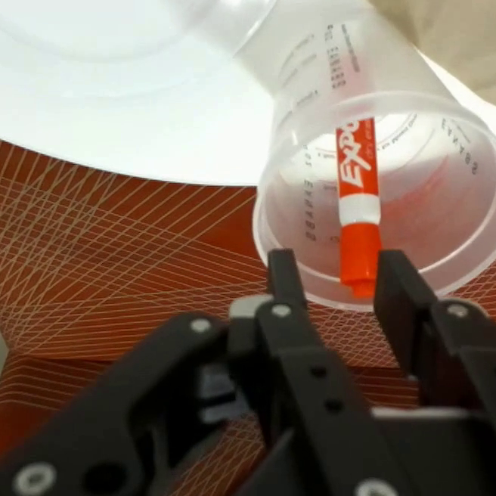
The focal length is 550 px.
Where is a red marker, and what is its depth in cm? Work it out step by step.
Pixel: (359, 202)
Edge pixels: (339, 208), (380, 207)
Apparent span = √((380 − 339)² + (208 − 207)²) = 41 px
Actual span ≈ 1.6 cm
Depth = focal length × actual span ÷ apparent span = 550 × 1.6 ÷ 41 = 21.5 cm
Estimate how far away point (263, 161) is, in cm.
31.5
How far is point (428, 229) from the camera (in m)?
0.24
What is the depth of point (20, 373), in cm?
85.8
